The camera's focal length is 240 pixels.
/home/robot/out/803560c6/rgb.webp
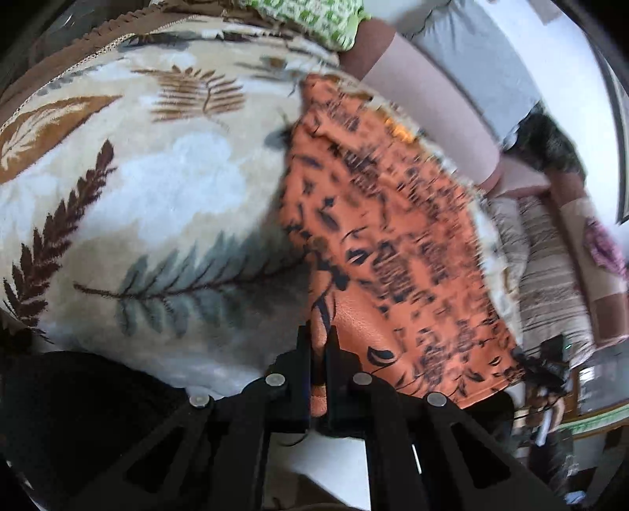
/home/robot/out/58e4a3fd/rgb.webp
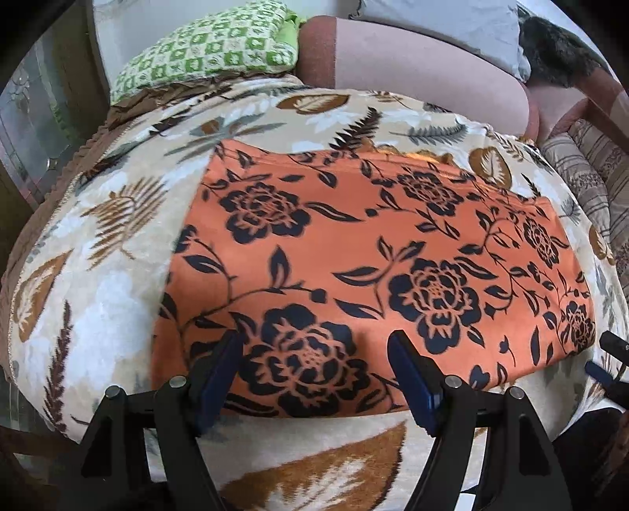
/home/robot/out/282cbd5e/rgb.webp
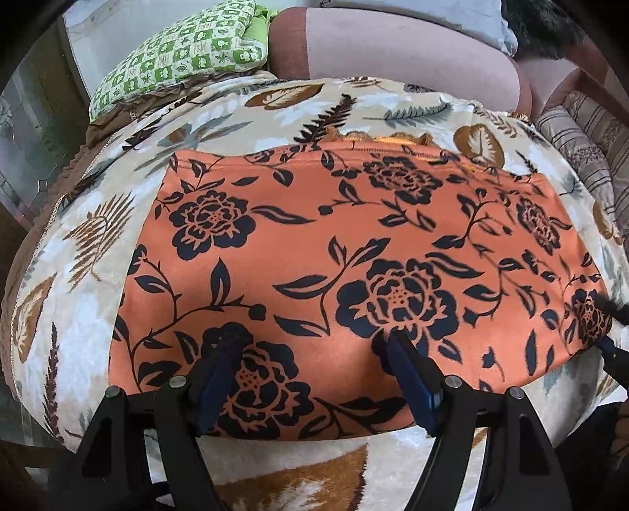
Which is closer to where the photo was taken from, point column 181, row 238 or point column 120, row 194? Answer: Point column 181, row 238
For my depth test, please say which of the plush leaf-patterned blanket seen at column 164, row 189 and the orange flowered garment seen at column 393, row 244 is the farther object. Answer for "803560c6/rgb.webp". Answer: The orange flowered garment
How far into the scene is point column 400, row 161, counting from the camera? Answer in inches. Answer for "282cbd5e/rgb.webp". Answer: Roughly 8.8in
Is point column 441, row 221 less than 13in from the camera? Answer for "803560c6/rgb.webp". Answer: No
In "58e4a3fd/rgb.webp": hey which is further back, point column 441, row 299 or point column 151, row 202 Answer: Point column 151, row 202
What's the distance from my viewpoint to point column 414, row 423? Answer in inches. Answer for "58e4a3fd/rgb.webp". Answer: Roughly 5.5in
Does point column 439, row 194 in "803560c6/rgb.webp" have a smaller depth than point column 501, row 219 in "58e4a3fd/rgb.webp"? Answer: No
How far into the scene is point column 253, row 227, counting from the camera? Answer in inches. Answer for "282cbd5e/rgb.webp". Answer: Roughly 6.9in
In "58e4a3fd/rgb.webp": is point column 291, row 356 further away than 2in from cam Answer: Yes
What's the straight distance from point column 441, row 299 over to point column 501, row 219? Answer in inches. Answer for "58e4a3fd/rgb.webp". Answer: Roughly 6.2in
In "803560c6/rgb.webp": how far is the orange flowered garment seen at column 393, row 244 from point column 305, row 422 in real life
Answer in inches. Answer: Roughly 9.9in
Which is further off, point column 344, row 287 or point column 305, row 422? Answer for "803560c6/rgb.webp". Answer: Point column 344, row 287
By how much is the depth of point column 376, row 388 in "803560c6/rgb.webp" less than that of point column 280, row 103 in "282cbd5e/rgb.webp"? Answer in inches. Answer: 11.0in
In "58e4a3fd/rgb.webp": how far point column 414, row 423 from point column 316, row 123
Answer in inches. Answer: Roughly 16.1in
